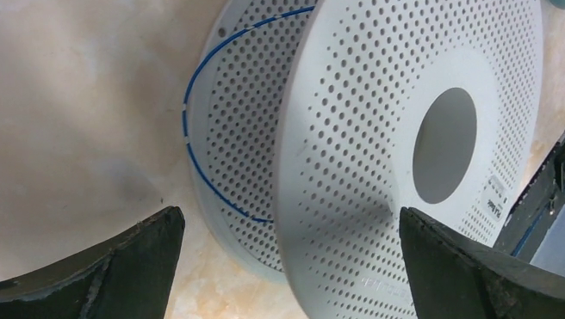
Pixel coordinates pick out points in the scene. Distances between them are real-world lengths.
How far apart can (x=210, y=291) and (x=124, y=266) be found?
0.323 ft

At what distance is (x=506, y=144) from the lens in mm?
206

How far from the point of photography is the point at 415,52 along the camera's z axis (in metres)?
0.138

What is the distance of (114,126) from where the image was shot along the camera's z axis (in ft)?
0.473

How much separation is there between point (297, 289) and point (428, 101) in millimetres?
91

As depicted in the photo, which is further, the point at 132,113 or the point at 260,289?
the point at 260,289

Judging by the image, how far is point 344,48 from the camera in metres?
0.116

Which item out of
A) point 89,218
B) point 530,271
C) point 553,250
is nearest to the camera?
point 530,271

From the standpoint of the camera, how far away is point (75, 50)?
13.2 cm

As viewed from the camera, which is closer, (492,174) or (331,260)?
(331,260)

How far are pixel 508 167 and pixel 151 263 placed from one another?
20.4 centimetres

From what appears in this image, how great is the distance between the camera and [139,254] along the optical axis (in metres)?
0.107

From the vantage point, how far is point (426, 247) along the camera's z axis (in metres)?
0.118

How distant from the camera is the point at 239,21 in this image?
0.165 m

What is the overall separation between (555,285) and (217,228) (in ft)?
0.455

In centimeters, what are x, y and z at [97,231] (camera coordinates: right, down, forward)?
(-7.4, 2.9, 14.8)

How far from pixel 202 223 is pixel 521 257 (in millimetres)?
452

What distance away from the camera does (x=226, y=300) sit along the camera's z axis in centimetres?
19.4

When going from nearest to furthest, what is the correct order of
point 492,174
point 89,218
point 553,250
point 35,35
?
point 35,35
point 89,218
point 492,174
point 553,250

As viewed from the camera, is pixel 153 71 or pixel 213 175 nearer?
pixel 153 71

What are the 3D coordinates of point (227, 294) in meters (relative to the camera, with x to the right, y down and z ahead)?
(-0.029, 0.071, 0.195)

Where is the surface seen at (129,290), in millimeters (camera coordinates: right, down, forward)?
(-42, 36, 101)

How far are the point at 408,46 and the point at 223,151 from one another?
0.301 ft
